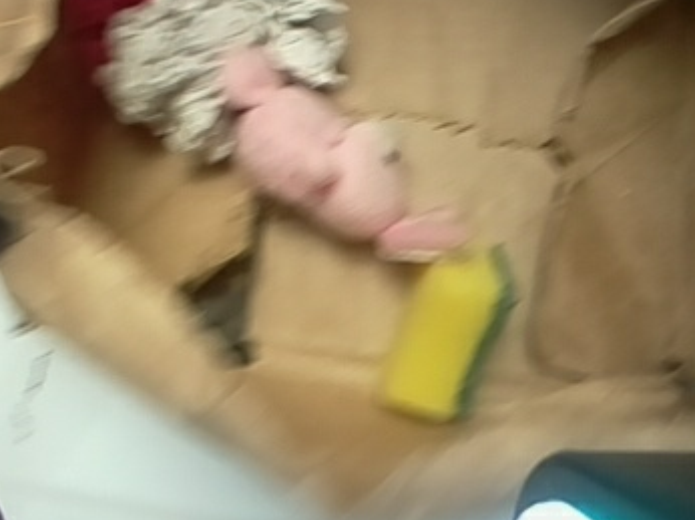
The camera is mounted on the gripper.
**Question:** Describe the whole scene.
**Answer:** A blurry view looks down on worn brown cardboard, where a pink plush toy lies next to a yellow and green sponge. A bundle of shaggy grey-white material sits at the top, near something dark red. A smooth white surface fills the lower left corner, and a dark object with a bright glow is at the lower right.

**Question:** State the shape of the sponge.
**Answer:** A rectangular block

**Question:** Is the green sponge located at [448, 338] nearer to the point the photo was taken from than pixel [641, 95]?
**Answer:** yes

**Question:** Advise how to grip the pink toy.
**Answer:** Gently, around its soft body

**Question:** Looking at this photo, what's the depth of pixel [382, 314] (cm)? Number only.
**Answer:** 25.1

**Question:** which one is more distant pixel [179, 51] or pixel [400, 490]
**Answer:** pixel [179, 51]

